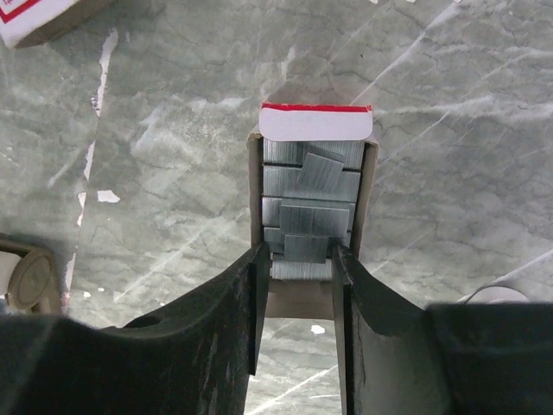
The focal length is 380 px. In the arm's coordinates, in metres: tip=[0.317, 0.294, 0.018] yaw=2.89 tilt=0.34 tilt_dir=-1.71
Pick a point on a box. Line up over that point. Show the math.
Box: at (290, 123)
Spot straight below the gripper: (300, 252)
Error right in the picture ~ 0.000 m
Error up in the picture ~ 0.057 m
Picture right, in the arm's axes = (cos(yaw), sin(yaw)) = (cos(2.89), sin(2.89)) = (-0.969, 0.249)
Picture up, in the arm's axes = (-sin(yaw), cos(yaw)) = (-0.249, -0.969)
Move = error right * picture right + error up * picture up = 0.000 * (-0.969, 0.249) + 0.057 * (-0.249, -0.969) = (-0.014, -0.055) m
Target = tip + move = (0.317, 0.294) + (-0.014, -0.055) = (0.303, 0.239) m
Length of the move = sqrt((-0.014)**2 + (-0.055)**2) = 0.057 m
Lined up before moving (within 0.02 m)? 0.057 >= 0.02, so no
